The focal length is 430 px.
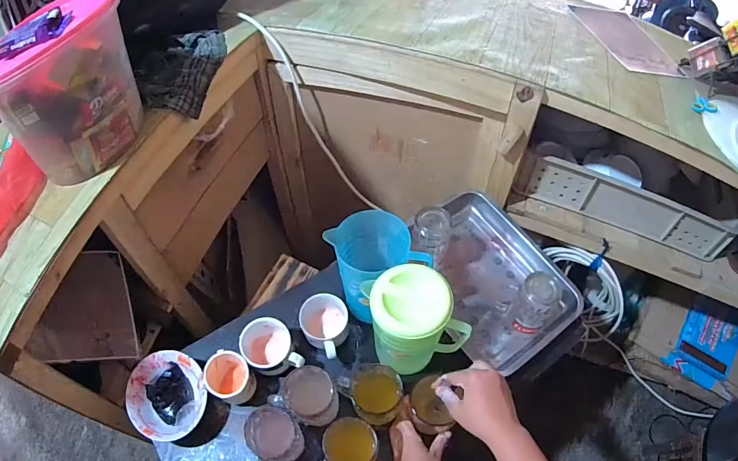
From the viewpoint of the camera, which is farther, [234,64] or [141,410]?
[234,64]

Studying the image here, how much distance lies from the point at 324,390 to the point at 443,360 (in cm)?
21.7

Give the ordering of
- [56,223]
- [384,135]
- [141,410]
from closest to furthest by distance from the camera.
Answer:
1. [56,223]
2. [141,410]
3. [384,135]

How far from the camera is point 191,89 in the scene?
27.69 inches

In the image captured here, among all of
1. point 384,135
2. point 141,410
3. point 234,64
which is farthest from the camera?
point 384,135

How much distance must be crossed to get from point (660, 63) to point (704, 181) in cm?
39.1

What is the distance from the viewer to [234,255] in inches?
41.87

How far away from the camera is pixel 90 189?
1.867 feet

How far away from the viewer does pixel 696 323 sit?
1157 mm

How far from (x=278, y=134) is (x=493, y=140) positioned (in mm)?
529

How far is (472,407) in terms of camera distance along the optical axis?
48.3 cm

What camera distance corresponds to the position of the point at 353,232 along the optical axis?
0.676 meters

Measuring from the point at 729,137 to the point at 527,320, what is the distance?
57.3 cm

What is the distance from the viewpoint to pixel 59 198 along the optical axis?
1.782 feet

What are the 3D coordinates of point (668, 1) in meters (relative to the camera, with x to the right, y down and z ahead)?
(2.375, -1.961, 2.543)

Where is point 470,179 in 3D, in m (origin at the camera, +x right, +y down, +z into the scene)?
(0.231, -0.118, 0.968)

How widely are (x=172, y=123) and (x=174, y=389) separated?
0.460 metres

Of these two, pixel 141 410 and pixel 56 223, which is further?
pixel 141 410

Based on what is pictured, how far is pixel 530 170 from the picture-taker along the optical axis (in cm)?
91.3

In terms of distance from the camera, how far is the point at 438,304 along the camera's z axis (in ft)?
1.807

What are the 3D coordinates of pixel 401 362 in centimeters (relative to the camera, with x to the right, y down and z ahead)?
(4.7, 19.9, 63.1)

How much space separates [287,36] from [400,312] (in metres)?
0.623
